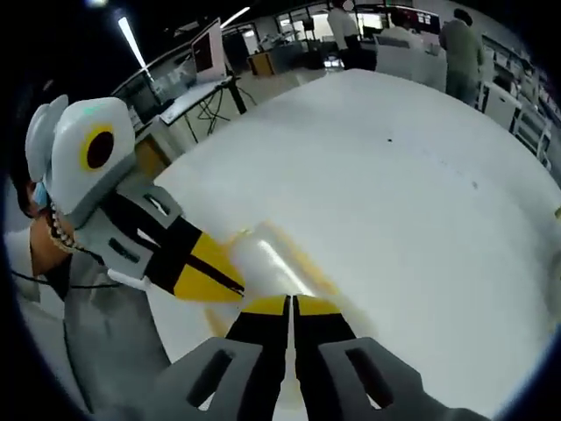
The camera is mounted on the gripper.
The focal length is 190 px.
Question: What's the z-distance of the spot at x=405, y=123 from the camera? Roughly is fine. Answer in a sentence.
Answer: The z-distance from the camera to the spot at x=405, y=123 is 0.37 metres.

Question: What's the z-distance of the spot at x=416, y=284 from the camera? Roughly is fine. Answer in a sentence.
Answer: The z-distance from the camera to the spot at x=416, y=284 is 0.18 metres.

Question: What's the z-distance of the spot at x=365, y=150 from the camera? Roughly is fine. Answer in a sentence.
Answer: The z-distance from the camera to the spot at x=365, y=150 is 0.33 metres.

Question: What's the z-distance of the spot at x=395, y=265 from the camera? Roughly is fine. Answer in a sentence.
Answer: The z-distance from the camera to the spot at x=395, y=265 is 0.20 metres.

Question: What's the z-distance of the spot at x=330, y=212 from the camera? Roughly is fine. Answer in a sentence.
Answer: The z-distance from the camera to the spot at x=330, y=212 is 0.27 metres.

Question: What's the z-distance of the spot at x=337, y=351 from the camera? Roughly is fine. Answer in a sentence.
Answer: The z-distance from the camera to the spot at x=337, y=351 is 0.05 metres.

